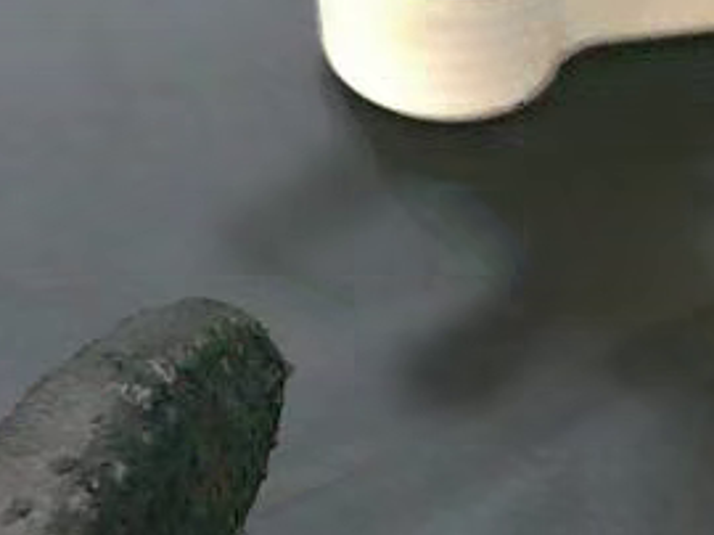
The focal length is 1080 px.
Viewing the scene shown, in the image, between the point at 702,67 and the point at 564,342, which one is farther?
the point at 702,67

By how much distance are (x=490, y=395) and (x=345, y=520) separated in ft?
0.106

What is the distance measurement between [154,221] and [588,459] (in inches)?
3.49

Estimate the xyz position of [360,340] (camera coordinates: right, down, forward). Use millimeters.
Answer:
(1, 13, 188)

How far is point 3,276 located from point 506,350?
8.7 centimetres

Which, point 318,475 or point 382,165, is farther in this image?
point 382,165

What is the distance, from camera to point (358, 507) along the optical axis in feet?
0.555

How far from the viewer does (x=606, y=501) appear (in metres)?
0.172

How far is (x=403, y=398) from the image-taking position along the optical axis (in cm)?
18.1

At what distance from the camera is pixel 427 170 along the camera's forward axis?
0.212m

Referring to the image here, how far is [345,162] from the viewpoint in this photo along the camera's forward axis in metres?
0.212

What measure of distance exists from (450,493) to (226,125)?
8.8cm

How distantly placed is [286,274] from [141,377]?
0.114m

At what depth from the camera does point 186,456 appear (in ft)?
0.277

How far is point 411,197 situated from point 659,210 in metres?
0.049

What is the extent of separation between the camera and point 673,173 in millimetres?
212

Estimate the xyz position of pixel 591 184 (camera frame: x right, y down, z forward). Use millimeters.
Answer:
(47, -16, 210)

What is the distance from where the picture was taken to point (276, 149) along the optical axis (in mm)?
213

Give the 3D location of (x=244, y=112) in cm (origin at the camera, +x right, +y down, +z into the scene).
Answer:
(-2.1, -3.1, 21.9)

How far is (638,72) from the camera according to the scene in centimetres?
23.1
